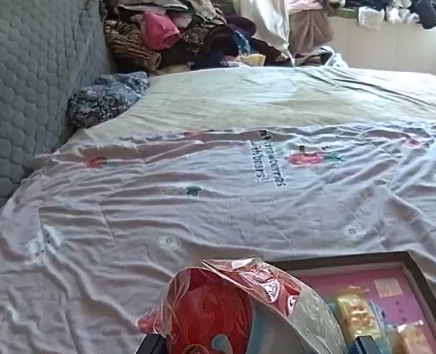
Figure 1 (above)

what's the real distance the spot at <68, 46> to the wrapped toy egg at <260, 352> In the real scene, the spot at <68, 46> and the wrapped toy egg at <260, 352> are separated by 136.5 centimetres, point to point.
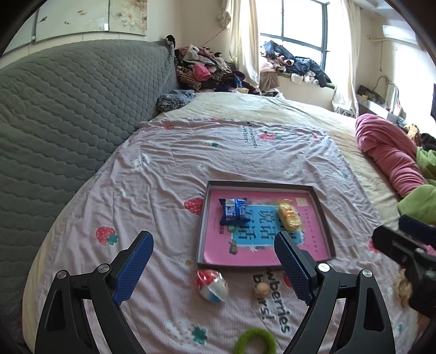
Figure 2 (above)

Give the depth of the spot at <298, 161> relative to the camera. The spot at <298, 161> is at a depth of 55.2 centimetres.
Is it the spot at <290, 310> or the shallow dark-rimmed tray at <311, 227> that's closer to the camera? Of the two, the spot at <290, 310> and the shallow dark-rimmed tray at <311, 227>, the one nearest the camera is the spot at <290, 310>.
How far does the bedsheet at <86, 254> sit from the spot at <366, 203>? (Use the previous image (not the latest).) The estimated distance from the bedsheet at <86, 254> to the spot at <366, 203> is 45.6 centimetres.
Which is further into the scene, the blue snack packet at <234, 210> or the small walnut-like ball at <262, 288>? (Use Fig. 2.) For the blue snack packet at <234, 210> versus the small walnut-like ball at <262, 288>, the deeper object is the blue snack packet.
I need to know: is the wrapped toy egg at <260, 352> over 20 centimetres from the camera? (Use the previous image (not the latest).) no
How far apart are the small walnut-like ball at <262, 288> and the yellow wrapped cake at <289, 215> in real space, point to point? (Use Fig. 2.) The distance from the small walnut-like ball at <262, 288> to the yellow wrapped cake at <289, 215> is 18.5 centimetres.
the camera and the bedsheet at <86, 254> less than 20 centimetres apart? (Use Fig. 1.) no
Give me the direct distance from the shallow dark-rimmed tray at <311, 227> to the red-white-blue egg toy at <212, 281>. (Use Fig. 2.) The straight-line distance between the shallow dark-rimmed tray at <311, 227> and the red-white-blue egg toy at <212, 281> is 28.1 centimetres.
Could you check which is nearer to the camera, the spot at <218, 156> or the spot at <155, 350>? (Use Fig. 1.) Measured from the camera, the closer of the spot at <218, 156> and the spot at <155, 350> is the spot at <155, 350>.
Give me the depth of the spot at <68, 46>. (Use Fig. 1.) The range from the camera to the spot at <68, 46> is 122.3 centimetres.
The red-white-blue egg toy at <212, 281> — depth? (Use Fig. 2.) The estimated depth of the red-white-blue egg toy at <212, 281> from the camera is 24.9 centimetres.
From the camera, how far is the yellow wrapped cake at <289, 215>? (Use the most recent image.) Seen from the camera, the yellow wrapped cake at <289, 215> lies at a depth of 36.7 centimetres.
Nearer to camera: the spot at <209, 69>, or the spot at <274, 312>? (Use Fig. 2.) Of the spot at <209, 69> and the spot at <274, 312>, the one in front from the camera's view is the spot at <274, 312>.
